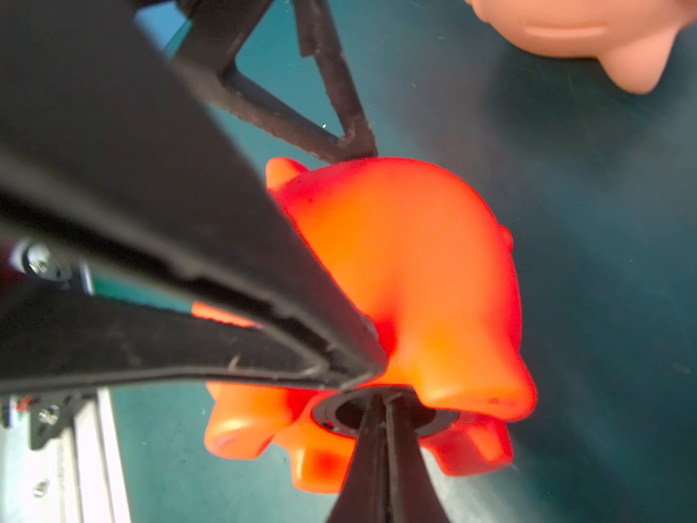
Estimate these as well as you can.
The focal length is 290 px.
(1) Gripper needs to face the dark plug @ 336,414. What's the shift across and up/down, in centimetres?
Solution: left by 1.3 cm; up by 0.6 cm
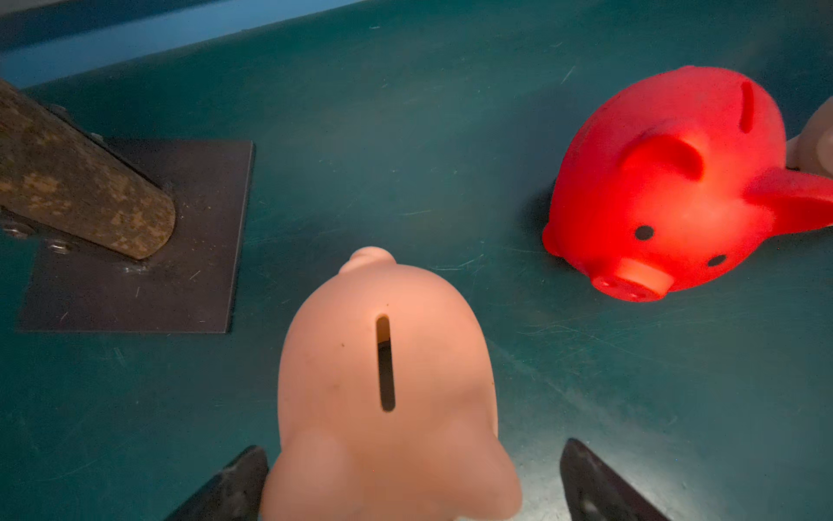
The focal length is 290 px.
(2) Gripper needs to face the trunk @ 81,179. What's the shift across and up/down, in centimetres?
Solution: left by 16.8 cm; up by 6.1 cm
